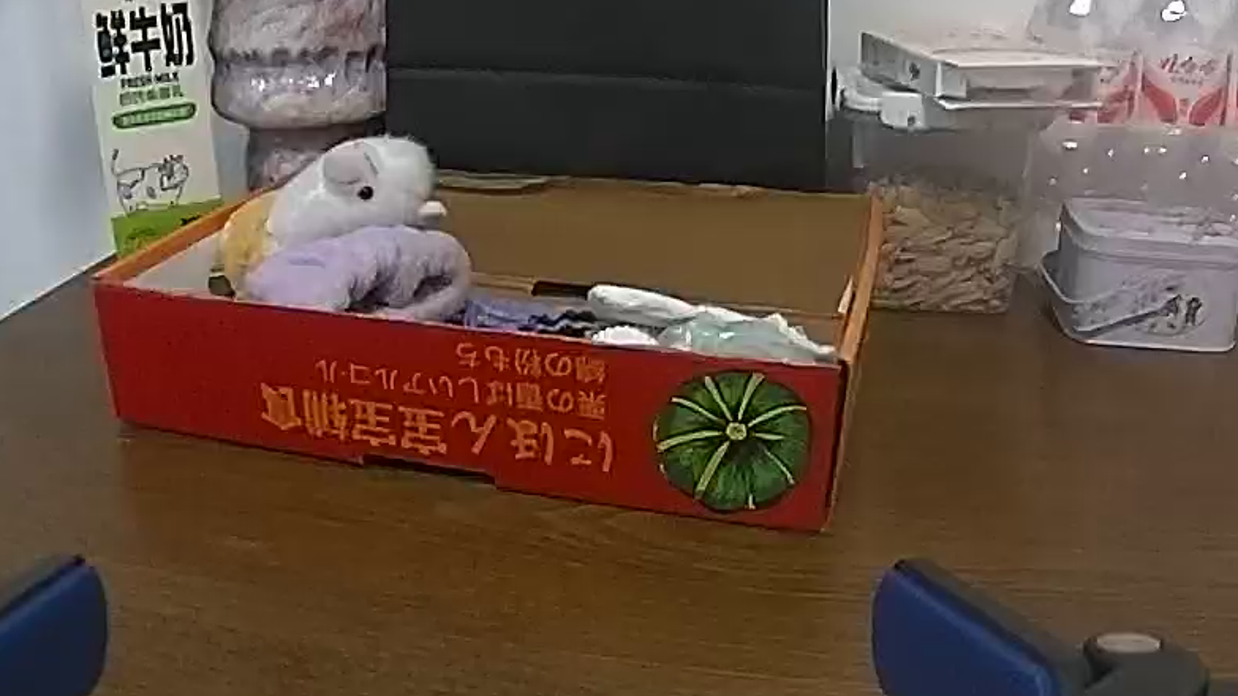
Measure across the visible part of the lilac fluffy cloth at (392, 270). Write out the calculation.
True size ≈ 9.3 cm
Edge pixels: (264, 258), (470, 278)
Apparent size = sqrt((470 - 264)^2 + (278 - 258)^2) = 207 px
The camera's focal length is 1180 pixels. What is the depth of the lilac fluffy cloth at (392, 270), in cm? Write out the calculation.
Distance from the camera = focal length * true size / apparent size = 1180 * 9.3 / 207 = 53.0 cm
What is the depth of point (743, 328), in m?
0.47
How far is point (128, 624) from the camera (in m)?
0.38
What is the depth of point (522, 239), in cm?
67.3
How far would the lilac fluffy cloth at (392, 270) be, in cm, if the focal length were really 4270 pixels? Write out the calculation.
Distance from the camera = focal length * true size / apparent size = 4270 * 9.3 / 207 = 191.8 cm
